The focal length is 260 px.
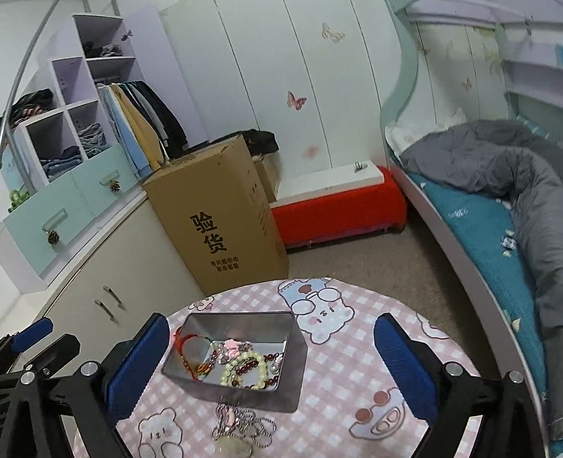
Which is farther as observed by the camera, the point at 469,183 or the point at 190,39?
the point at 190,39

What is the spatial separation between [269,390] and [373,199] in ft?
4.349

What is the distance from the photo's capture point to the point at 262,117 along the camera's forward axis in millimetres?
1518

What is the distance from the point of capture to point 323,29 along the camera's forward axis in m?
1.178

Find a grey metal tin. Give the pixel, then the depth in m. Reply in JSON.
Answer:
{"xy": [292, 349], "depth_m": 0.237}

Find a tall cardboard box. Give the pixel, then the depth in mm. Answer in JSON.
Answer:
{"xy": [222, 219], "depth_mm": 1102}

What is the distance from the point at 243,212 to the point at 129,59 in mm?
1319

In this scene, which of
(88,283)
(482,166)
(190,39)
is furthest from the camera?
(190,39)

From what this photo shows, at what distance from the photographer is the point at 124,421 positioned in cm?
23.4

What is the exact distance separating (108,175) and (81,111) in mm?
396

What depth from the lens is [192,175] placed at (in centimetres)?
98.9

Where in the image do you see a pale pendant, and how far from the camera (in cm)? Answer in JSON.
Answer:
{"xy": [234, 447], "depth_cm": 19.2}

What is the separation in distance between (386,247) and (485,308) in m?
0.871

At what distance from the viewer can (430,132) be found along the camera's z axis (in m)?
1.261

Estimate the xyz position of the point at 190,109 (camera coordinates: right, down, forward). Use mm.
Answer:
(-565, -762, 1420)

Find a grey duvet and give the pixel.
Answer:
[541, 206]

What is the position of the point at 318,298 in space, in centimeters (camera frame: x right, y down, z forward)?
(5.2, 9.6, 34.5)

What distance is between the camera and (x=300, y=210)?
1434 mm

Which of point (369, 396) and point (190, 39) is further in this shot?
point (190, 39)

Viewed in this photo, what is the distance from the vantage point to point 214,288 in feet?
4.394

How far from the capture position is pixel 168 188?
1.026m
